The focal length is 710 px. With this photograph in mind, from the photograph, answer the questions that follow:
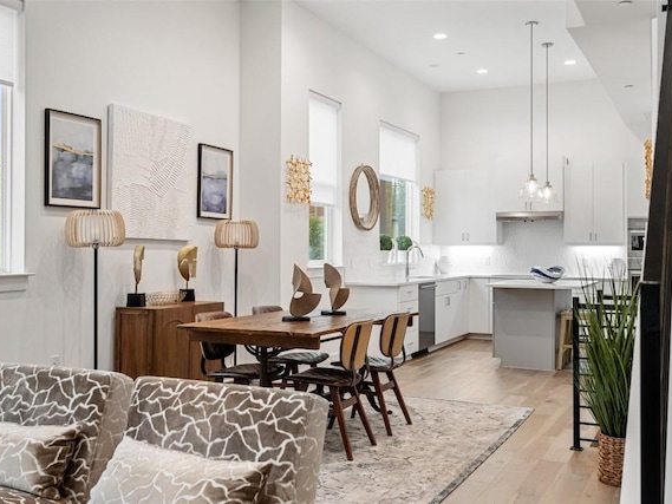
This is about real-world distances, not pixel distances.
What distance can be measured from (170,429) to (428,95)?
8519 mm

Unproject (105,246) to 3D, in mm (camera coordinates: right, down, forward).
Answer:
(-1508, -39, 4613)

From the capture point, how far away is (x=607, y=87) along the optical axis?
630 cm

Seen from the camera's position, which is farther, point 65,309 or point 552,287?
point 552,287

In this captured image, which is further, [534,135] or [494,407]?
[534,135]

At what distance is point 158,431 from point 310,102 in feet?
17.5

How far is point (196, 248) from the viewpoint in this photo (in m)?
5.78

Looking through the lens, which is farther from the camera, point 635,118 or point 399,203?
point 399,203

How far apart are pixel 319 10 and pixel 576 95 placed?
4386 millimetres

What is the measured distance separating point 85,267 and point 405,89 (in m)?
5.53

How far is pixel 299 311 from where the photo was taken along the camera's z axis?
187 inches

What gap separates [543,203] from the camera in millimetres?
9398

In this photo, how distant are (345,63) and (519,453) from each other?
4.76m

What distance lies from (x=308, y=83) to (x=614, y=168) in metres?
4.35

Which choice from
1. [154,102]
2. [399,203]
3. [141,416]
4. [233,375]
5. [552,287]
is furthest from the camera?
[399,203]

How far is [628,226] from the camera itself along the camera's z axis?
901cm

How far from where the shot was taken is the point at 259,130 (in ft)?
21.4

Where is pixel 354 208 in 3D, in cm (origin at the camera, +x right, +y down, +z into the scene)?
(21, -48, 776)

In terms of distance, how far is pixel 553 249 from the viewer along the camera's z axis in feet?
31.9

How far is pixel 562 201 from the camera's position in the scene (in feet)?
30.5

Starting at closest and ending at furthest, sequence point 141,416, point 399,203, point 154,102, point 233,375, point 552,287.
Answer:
1. point 141,416
2. point 233,375
3. point 154,102
4. point 552,287
5. point 399,203

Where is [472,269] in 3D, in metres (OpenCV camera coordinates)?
(1.99, 0.26, 10.30)

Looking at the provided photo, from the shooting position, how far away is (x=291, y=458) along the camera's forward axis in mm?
1999
